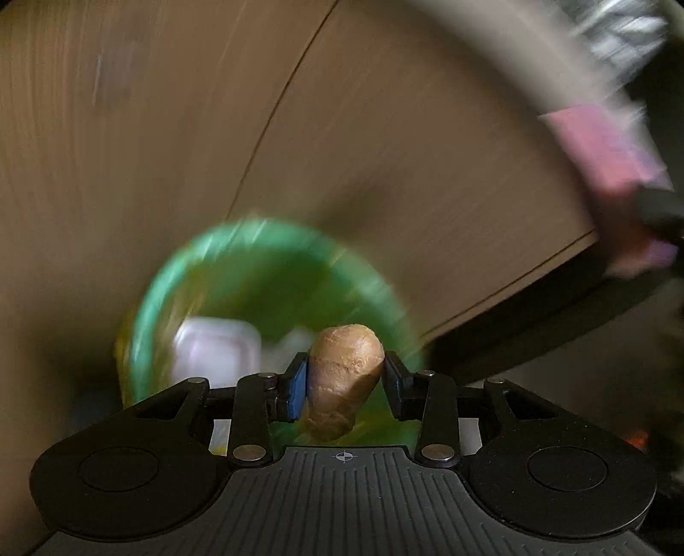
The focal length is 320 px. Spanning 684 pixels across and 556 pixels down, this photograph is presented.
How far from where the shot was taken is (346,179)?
0.296m

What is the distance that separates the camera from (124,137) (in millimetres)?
140

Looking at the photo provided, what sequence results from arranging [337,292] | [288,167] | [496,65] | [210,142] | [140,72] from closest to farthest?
[140,72] → [496,65] → [210,142] → [288,167] → [337,292]

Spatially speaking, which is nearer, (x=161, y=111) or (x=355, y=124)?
(x=161, y=111)

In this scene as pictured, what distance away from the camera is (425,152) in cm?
25.9

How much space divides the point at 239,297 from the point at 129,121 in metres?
0.256

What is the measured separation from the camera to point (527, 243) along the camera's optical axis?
0.304 metres

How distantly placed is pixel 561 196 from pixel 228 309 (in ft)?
1.277

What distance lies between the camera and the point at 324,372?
0.415ft

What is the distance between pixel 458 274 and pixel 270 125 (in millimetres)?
261

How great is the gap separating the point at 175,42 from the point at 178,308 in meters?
0.247

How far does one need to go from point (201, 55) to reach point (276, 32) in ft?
0.226

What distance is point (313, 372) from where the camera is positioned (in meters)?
0.128

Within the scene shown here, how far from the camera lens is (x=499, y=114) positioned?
21.5 cm

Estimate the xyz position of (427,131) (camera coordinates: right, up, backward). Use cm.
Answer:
(7.0, 12.6, -24.3)

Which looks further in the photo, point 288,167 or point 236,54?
point 288,167

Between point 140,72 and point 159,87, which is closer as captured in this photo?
point 140,72

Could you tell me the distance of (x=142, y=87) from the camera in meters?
0.126

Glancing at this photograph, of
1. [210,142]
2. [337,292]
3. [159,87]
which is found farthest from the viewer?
[337,292]

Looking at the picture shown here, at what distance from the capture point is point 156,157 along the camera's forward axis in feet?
0.617

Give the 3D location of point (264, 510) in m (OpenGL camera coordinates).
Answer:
(-0.014, -0.040, -0.044)

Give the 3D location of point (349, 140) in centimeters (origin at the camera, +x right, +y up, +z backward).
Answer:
(0.4, 12.4, -26.4)

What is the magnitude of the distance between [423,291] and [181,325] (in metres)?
0.292
